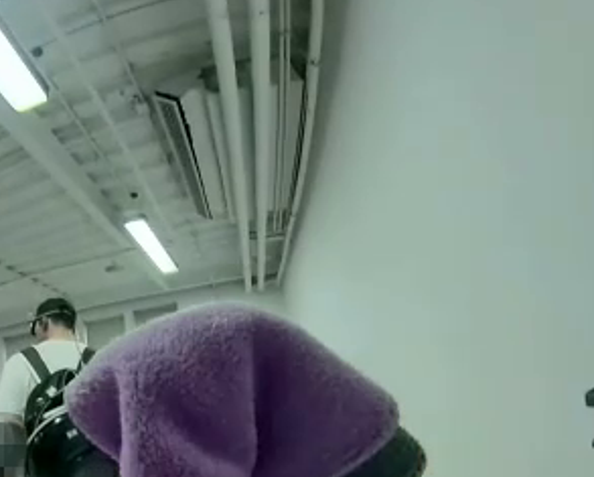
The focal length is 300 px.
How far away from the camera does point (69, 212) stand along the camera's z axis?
2266mm

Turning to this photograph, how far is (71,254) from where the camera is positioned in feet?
9.114

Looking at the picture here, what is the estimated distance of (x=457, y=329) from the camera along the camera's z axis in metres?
0.917

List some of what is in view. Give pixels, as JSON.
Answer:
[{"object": "cloth", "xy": [230, 437]}]

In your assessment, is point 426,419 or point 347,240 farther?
point 347,240

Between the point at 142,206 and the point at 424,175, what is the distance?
91.33 inches

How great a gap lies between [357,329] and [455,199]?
40.36 inches

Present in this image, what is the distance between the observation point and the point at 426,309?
1.083 metres

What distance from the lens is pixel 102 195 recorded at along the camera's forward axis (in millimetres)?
2241

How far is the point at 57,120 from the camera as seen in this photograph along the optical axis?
1.563 meters

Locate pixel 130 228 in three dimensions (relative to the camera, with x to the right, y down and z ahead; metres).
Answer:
(-1.307, -0.145, 2.289)

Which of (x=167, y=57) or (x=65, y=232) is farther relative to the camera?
(x=65, y=232)

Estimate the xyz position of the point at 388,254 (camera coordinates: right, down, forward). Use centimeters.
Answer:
(37.5, 5.7, 134.5)

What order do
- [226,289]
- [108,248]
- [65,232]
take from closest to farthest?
[65,232]
[108,248]
[226,289]

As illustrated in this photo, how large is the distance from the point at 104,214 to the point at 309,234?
167.9 cm

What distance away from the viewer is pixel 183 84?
5.264ft

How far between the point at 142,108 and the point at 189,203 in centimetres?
113.6

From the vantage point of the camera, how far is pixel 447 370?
951 mm
